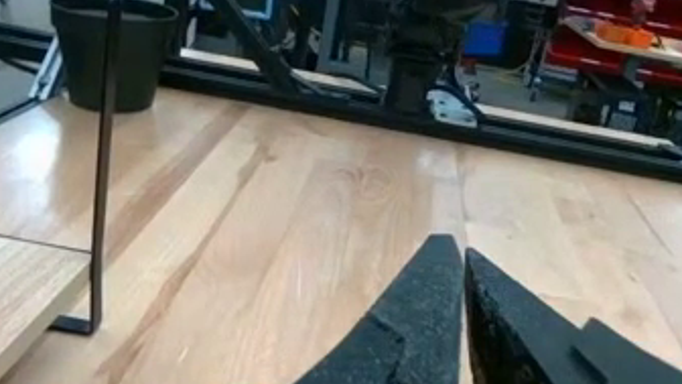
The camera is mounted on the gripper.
- what is distance between point (x=358, y=149) and point (x=199, y=222)
(in cm) A rough figure will do.
- about 23 cm
- How far is point (x=132, y=114) from me, looking through this camera? (in cm) A rough figure will do.
- about 67 cm
- At what distance from the camera does point (x=622, y=92) appear? (in cm) A rough figure will do.
- about 283 cm
